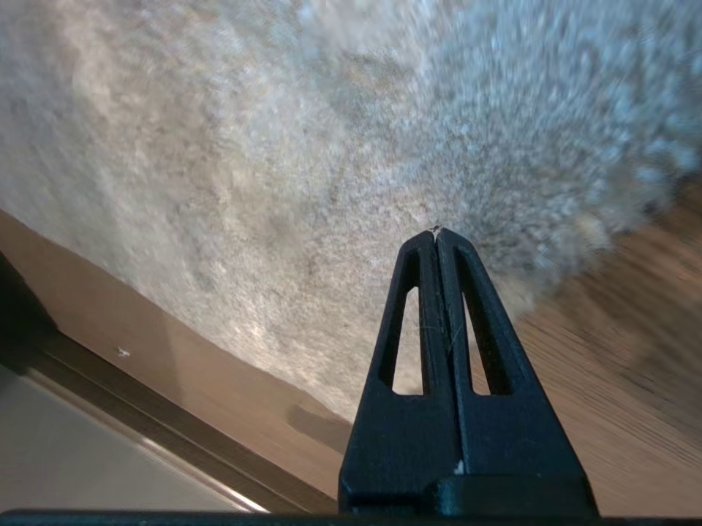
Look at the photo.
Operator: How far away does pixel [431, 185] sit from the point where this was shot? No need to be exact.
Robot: 14 centimetres
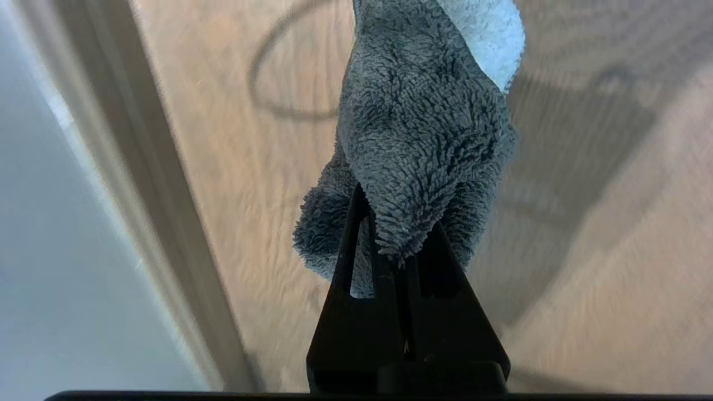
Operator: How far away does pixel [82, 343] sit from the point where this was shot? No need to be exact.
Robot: 29 centimetres
